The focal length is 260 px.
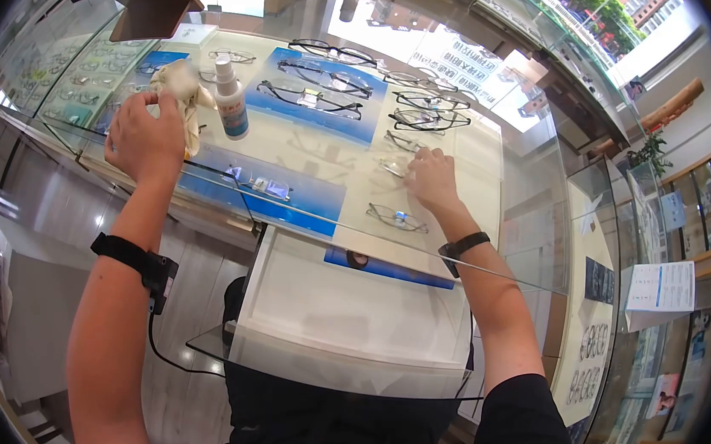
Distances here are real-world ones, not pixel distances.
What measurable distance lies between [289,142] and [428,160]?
11.24 inches

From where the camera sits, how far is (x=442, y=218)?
44.2 centimetres

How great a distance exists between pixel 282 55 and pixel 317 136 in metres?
0.26

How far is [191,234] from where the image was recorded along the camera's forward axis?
1016 mm

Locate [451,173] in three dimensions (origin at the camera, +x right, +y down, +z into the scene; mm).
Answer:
(187, -95, 483)

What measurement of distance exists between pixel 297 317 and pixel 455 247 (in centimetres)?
34.0

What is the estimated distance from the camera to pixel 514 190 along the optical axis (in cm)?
178.5

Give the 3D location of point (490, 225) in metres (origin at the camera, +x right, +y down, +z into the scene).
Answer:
(0.338, 0.009, 0.596)

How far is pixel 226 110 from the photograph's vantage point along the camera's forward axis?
220 mm

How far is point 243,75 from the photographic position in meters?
0.53

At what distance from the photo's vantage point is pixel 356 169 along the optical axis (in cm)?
54.4

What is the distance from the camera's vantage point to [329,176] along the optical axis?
524 mm

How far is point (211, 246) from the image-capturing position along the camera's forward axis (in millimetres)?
1031

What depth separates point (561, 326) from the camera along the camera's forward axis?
2.027 feet

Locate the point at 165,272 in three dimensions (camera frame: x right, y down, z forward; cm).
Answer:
(-21.6, 5.9, 23.8)
